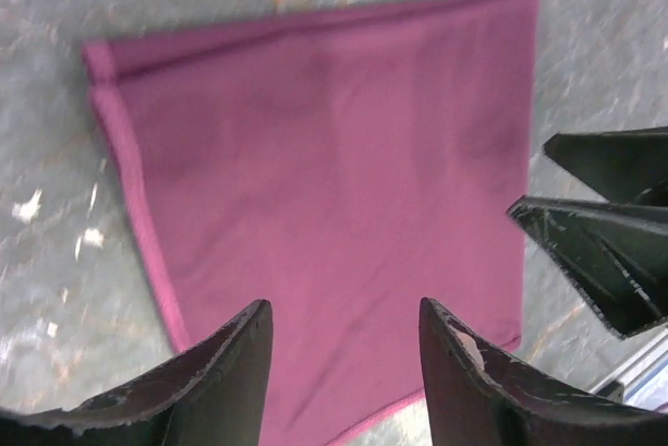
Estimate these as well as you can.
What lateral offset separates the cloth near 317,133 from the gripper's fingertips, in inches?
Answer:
left: 0.5 inches
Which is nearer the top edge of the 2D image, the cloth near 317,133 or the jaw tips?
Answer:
the cloth near 317,133
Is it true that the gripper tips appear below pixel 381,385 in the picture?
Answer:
no
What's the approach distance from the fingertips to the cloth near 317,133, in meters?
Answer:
about 0.112 meters
